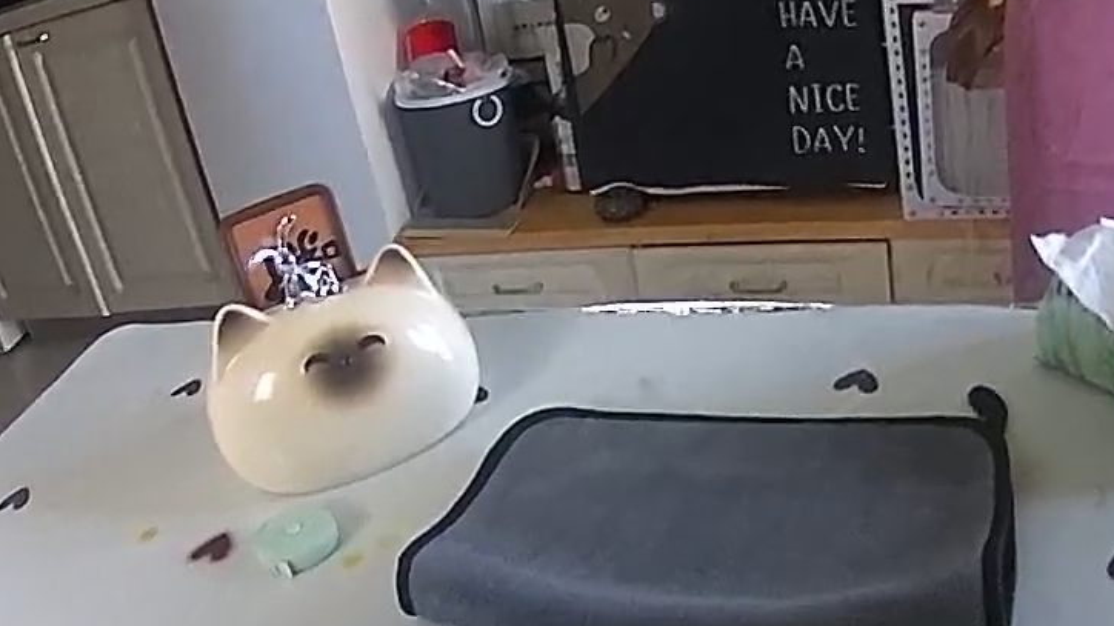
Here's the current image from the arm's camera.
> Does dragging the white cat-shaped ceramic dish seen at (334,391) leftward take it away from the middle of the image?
Yes.
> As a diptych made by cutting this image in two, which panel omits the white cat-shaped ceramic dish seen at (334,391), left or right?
Right.
